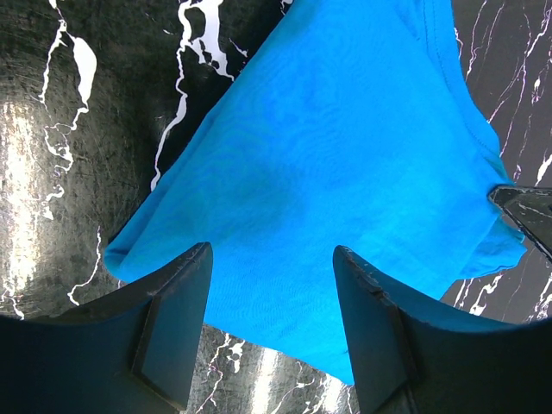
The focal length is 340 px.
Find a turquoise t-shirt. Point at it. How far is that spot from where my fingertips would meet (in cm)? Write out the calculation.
Where the fingertips would meet: at (273, 253), depth: about 14.9 cm
Turquoise t-shirt: at (349, 138), depth: about 17.2 cm
Forward = object depth - fingertip depth = 17.2 - 14.9 = 2.3 cm
Right of the fingertips: about 3.9 cm
Down from the fingertips: about -5.6 cm
Straight-line distance = sqrt(forward^2 + right^2 + down^2) = sqrt(2.3^2 + 3.9^2 + (-5.6)^2) = 7.2 cm
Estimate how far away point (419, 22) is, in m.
0.188
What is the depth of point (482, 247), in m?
0.259
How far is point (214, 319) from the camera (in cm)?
19.2
